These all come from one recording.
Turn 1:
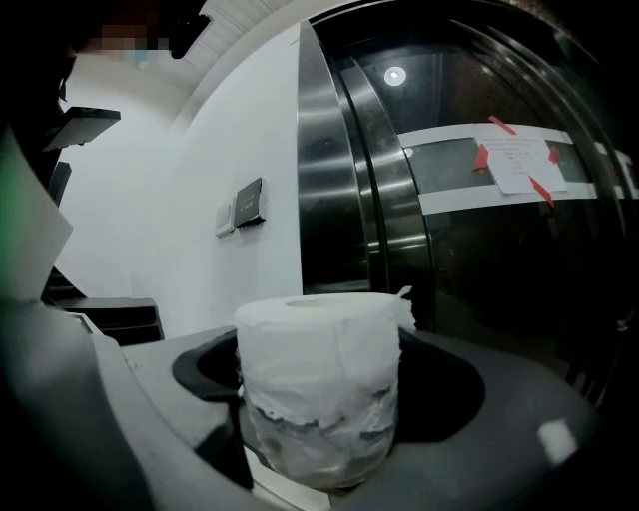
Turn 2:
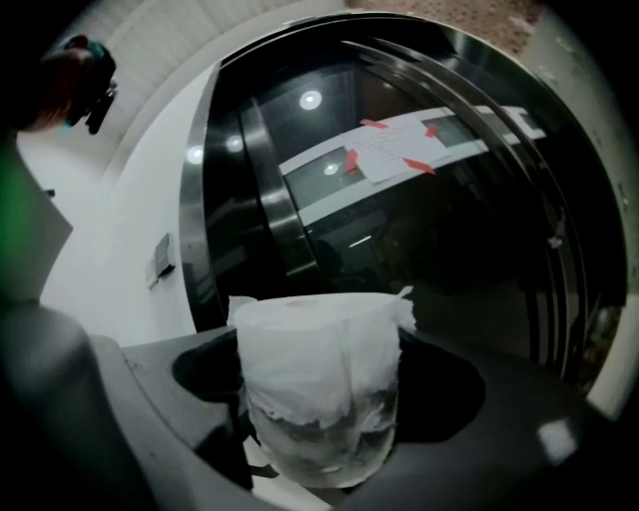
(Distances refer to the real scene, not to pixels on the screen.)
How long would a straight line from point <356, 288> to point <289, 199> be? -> ~12 in
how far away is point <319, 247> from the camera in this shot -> ~15 in
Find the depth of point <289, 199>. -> ~16 in
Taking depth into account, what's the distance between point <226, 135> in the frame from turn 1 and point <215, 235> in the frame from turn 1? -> ~17 in
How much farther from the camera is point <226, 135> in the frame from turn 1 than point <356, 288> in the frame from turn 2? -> 3 in
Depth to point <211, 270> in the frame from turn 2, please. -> ~7 in
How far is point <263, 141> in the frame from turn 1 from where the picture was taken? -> ~12 in
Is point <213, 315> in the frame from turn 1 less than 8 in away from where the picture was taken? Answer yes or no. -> No
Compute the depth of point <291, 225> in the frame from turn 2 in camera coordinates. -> ~16 in
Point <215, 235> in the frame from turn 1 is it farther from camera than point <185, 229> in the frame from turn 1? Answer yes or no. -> No
